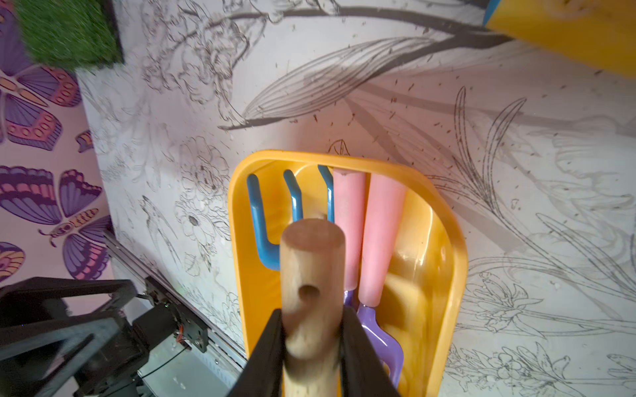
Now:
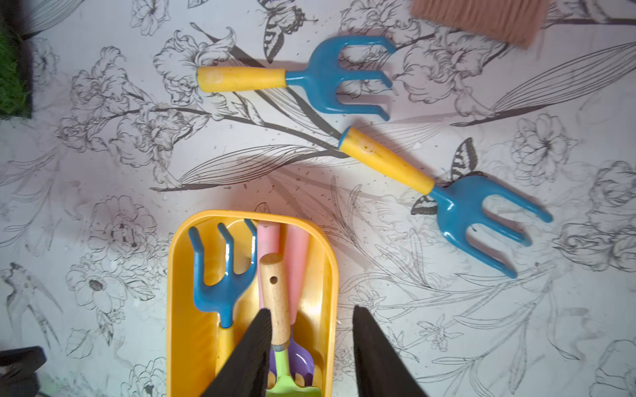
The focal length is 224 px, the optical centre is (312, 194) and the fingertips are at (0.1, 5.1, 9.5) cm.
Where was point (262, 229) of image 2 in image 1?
[339, 178]
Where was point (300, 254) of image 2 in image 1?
[389, 215]
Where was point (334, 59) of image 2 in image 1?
out of view
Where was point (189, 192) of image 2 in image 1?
[254, 129]
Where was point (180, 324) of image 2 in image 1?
[248, 277]
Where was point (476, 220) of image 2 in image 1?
out of view
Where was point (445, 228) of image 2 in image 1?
out of view
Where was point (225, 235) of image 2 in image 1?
[291, 185]
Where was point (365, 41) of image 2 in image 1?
out of view
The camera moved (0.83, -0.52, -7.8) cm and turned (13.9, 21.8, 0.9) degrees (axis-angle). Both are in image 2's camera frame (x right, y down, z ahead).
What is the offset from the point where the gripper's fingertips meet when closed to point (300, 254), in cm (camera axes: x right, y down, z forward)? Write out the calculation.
Match in image 1: (389, 215)
Lens distortion: small, but non-square pixels can throw off triangulation
Estimated depth ≈ 23.1 cm
Right of the camera ≈ -1.2 cm
Down from the camera ≈ 5.8 cm
From the fingertips = (right, down, depth) - fingertips = (-1.2, 5.8, 23.1) - (0.1, 5.1, 9.5) = (-1.3, 0.7, 13.6) cm
Is that point where the fingertips would close? no
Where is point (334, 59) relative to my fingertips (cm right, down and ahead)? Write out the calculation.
Match in image 1: out of view, so can't triangulate
Estimated depth ≈ 22.5 cm
Right of the camera ≈ 2.2 cm
Down from the camera ≈ -12.7 cm
From the fingertips = (right, down, depth) - fingertips = (2.2, -12.7, 22.5) - (0.1, 5.1, 9.5) = (2.1, -17.8, 13.0) cm
Is that point where the fingertips would close? no
